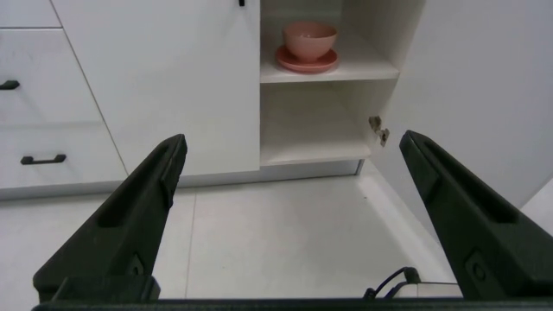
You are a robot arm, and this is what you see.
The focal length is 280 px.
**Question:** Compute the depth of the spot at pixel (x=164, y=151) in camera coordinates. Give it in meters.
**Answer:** I'd estimate 0.113 m.

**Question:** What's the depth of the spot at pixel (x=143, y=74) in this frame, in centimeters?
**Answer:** Roughly 63.2 cm from the viewpoint.

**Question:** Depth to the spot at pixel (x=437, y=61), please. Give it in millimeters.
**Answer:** Around 627 mm.

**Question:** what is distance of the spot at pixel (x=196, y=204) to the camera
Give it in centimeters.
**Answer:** 88.7 cm from the camera.

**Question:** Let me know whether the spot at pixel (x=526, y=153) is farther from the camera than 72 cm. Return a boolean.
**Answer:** False

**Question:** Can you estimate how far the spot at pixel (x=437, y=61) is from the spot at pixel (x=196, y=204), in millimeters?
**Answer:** Roughly 748 mm in a straight line.

